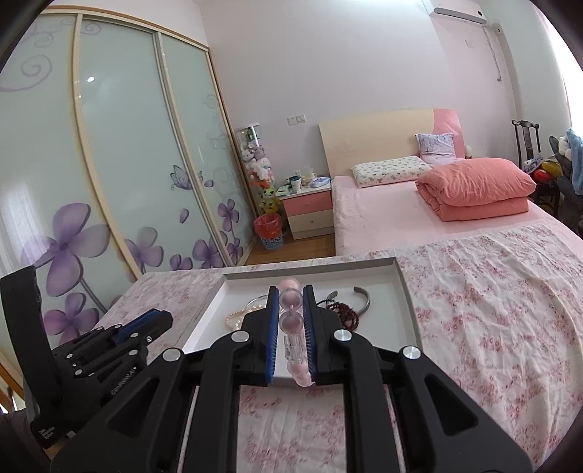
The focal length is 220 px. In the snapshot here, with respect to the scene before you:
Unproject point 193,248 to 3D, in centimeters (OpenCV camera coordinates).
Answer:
(-66.0, 8.4, 142.1)

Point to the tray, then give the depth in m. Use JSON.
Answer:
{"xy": [406, 287], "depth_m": 0.271}

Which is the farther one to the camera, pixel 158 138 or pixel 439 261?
pixel 158 138

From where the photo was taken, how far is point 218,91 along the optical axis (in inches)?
74.02

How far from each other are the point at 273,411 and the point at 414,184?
5.563 ft

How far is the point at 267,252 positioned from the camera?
6.935ft

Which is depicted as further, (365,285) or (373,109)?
(373,109)

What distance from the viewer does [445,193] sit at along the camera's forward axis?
88.7 cm

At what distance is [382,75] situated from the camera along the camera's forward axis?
1610 mm

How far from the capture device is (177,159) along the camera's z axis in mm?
1342

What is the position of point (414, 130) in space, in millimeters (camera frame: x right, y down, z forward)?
(1183, -1015, 1738)

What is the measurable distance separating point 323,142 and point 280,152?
45.2cm

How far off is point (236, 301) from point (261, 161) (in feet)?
6.070

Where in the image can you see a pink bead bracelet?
(292, 322)

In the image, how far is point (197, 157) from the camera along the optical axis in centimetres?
153.5

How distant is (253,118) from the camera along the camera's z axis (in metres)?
2.025

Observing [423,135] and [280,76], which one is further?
[280,76]

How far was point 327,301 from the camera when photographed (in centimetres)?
32.3

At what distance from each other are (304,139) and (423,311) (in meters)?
2.075
